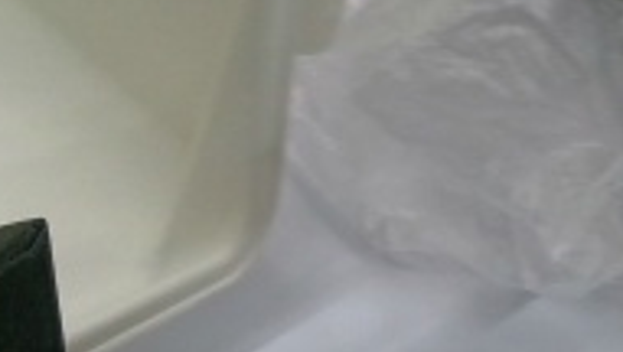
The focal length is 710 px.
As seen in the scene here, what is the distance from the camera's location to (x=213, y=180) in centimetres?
15.7

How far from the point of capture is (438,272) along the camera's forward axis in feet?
0.650

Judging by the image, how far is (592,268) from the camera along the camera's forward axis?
18.6 cm

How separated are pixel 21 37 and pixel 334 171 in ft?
0.357

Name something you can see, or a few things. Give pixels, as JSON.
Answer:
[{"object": "bag", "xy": [520, 154]}]

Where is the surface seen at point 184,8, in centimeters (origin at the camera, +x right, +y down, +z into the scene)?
(-3.3, -4.3, 18.8)

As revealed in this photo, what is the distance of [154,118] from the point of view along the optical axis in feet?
0.684

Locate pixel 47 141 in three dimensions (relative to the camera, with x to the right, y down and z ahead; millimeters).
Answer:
(-72, -9, 195)

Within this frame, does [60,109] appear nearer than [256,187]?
No

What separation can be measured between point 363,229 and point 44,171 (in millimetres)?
87

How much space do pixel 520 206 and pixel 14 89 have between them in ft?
0.480

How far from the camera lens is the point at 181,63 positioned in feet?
0.638

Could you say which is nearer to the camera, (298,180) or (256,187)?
(256,187)

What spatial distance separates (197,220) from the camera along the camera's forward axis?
0.165 meters

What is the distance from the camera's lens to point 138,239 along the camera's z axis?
176mm

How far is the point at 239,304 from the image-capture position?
0.566ft

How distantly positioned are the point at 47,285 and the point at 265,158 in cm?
6.4
